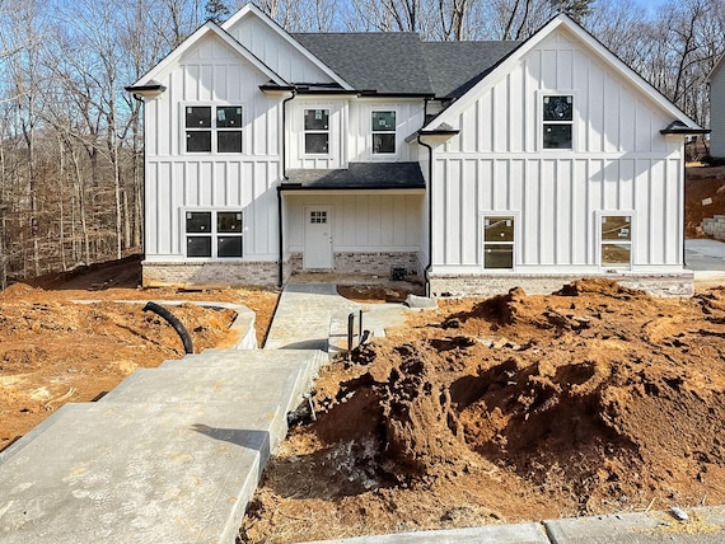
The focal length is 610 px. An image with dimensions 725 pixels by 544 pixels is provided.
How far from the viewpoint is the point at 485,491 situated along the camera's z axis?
13.2 ft

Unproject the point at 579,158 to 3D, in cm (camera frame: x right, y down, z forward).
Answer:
(551, -289, 1561)

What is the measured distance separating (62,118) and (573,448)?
1350 inches

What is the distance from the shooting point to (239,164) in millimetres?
17485

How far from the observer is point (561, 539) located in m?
3.19

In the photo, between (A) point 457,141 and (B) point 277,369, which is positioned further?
(A) point 457,141

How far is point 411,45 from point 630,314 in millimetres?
14073

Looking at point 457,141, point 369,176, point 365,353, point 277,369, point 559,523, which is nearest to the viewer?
point 559,523

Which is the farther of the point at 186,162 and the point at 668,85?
the point at 668,85

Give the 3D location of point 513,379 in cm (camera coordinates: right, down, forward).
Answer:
(135, 96, 545)

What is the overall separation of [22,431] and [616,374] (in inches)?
209

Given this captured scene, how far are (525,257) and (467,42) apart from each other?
10967 millimetres

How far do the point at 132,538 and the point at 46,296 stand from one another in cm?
1502

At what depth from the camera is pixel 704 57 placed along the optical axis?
47196mm

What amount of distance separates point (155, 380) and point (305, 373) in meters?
1.69

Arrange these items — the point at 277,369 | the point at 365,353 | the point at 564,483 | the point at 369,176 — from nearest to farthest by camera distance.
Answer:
the point at 564,483 < the point at 277,369 < the point at 365,353 < the point at 369,176

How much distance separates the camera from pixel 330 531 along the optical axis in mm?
3653

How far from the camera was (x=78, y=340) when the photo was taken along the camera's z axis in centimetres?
936

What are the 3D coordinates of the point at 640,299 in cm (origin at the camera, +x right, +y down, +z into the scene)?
(604, 60, 1332)

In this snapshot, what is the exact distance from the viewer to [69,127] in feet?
106

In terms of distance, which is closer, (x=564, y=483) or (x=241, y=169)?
(x=564, y=483)

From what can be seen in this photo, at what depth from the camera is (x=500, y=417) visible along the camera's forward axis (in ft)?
16.1

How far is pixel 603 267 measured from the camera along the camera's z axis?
1572cm
